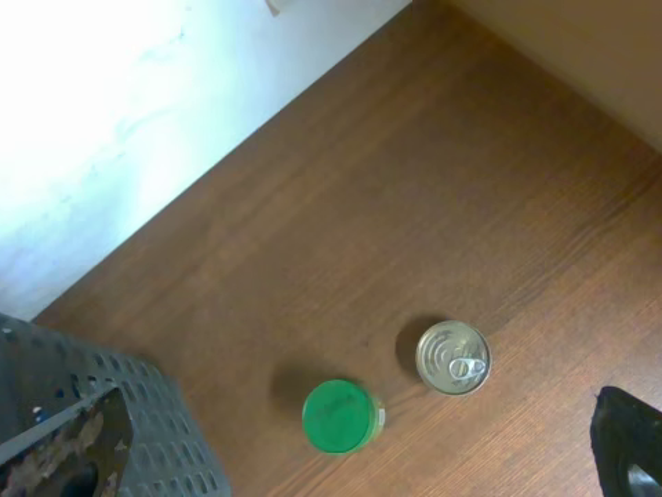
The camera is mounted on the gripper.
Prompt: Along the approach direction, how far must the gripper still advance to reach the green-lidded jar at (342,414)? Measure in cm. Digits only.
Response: 24.0

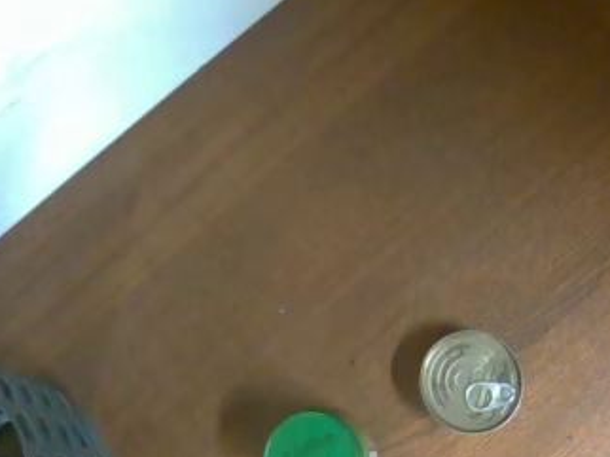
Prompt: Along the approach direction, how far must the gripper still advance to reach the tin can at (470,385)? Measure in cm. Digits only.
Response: 29.5

